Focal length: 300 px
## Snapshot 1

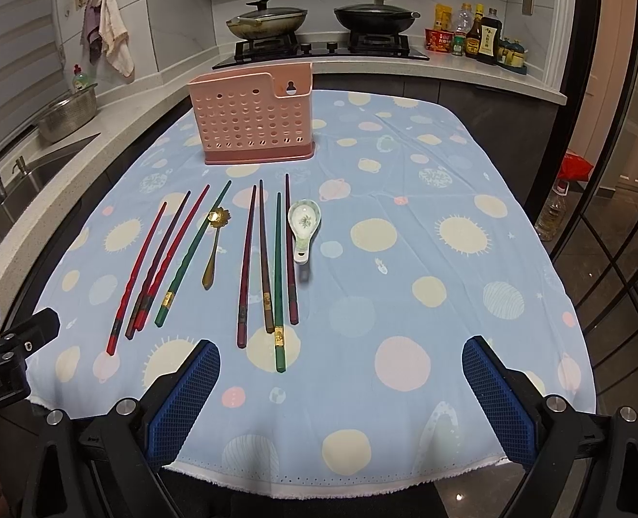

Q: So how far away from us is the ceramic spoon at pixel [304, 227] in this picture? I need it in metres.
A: 0.335 metres
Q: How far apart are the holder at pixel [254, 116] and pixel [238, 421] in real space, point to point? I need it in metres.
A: 0.388 metres
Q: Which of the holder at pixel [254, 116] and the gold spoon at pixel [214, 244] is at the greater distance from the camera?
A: the holder
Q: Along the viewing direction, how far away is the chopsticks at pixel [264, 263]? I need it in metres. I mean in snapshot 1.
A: 0.303 metres
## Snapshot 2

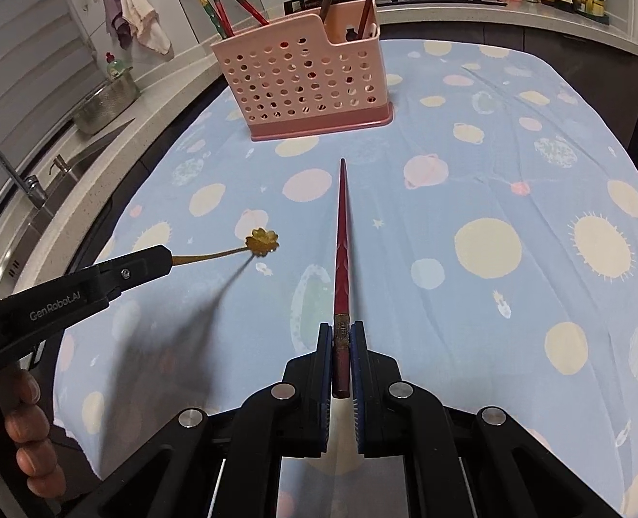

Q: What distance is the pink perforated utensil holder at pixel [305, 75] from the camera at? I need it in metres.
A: 0.277 metres
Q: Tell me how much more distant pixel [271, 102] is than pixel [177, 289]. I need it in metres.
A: 0.063 metres
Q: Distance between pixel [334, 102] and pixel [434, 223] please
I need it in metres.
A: 0.187 metres
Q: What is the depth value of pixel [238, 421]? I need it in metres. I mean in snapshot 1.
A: 0.197 metres
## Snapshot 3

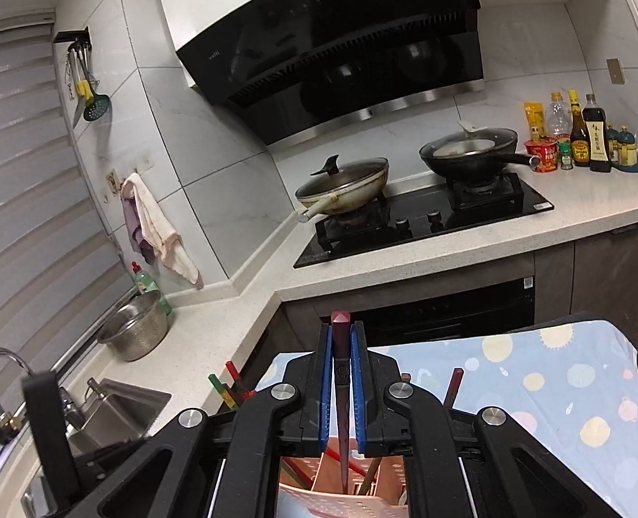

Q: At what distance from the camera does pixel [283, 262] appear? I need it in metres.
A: 0.971 metres
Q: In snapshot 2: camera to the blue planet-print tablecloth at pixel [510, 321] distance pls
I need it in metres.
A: 0.156 metres
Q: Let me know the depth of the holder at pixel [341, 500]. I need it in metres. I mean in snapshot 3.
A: 0.204 metres
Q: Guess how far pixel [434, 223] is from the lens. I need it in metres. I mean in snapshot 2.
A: 0.214 metres
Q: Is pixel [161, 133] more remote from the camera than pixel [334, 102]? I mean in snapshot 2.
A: yes
